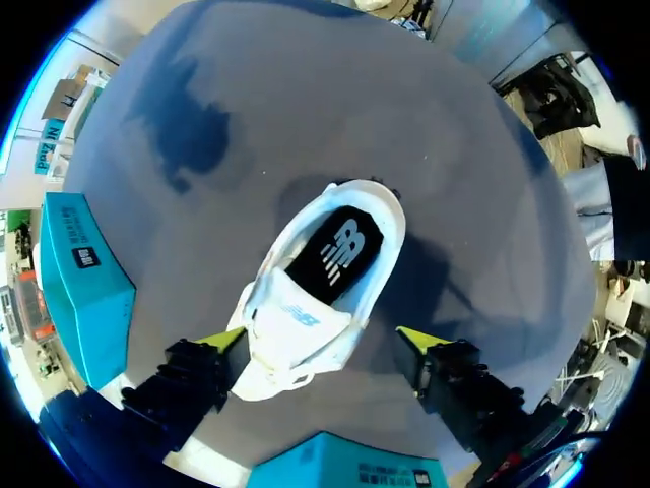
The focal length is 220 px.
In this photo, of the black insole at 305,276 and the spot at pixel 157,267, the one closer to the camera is the black insole at 305,276.
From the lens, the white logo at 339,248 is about 19.7 cm away.
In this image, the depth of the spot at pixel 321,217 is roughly 16.7 cm.
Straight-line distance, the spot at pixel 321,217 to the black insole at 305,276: 6.4 cm.
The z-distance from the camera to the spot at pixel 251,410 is 27.3 cm.
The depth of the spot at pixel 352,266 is 19.3 cm.
